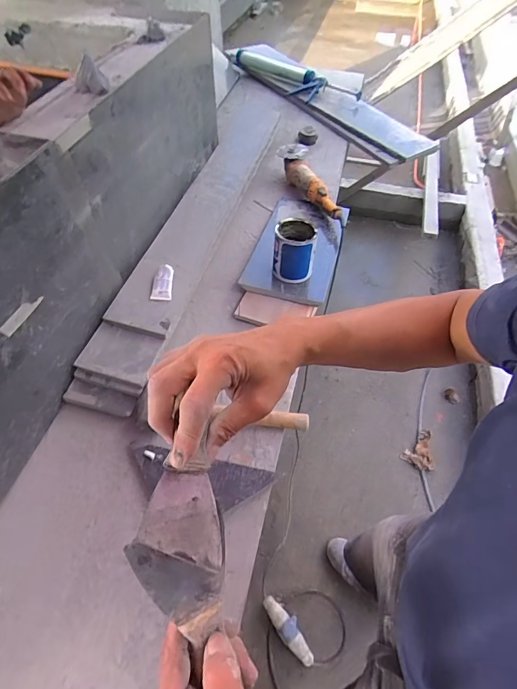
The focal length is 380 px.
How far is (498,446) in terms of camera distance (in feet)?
0.88

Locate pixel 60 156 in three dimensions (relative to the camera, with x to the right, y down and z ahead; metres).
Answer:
(-0.331, -0.313, 0.634)

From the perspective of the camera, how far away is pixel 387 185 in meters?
2.64

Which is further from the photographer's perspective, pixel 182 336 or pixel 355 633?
pixel 355 633

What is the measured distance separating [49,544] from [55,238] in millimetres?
522

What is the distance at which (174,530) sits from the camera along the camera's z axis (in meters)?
0.27

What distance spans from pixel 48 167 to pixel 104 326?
1.077 feet

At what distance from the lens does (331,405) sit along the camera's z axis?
1616 mm

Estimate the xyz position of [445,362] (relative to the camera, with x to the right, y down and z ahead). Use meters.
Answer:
(0.218, 0.021, 0.442)

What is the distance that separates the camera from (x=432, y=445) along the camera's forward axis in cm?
155.9

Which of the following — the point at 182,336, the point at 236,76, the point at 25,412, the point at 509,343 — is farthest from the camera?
the point at 236,76

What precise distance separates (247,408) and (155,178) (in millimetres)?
895

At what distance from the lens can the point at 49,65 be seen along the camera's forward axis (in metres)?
1.22

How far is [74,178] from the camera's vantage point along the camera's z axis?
2.226 ft

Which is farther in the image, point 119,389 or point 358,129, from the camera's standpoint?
point 358,129

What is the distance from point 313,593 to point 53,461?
39.05 inches

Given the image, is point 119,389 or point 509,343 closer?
point 509,343

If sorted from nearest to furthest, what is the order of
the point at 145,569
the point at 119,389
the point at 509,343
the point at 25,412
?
the point at 145,569
the point at 509,343
the point at 25,412
the point at 119,389

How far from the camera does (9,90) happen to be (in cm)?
61.5

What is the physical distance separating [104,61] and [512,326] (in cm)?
104.7

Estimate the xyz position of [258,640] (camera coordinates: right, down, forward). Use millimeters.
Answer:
(-1, 955, 1226)

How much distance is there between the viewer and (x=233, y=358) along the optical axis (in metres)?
0.31

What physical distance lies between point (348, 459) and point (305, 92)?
5.512 ft
